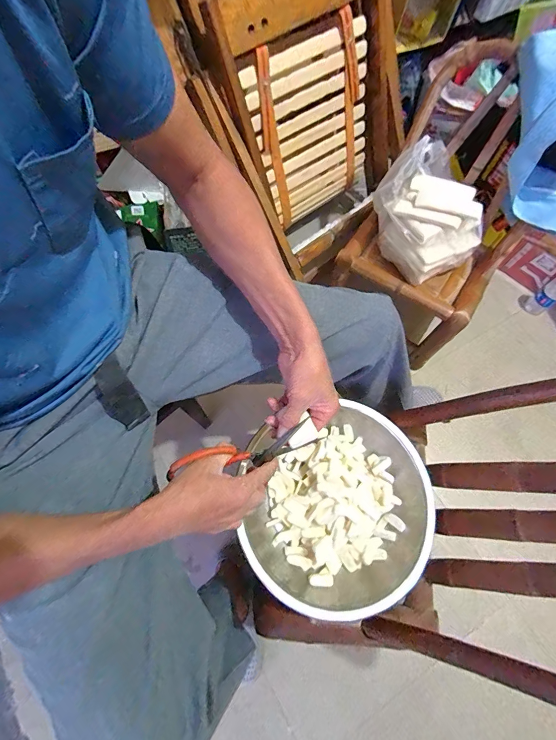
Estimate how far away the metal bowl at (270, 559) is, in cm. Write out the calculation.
Opposite edges: (413, 445), (277, 600)
True size ≈ 36.4 cm
Size in the image = √((413 - 277)² + (600 - 445)²) = 206 px
Focal length ≈ 350 px
Depth = focal length × true size / size in the image = 350 × 36.4 / 206 = 61.8 cm
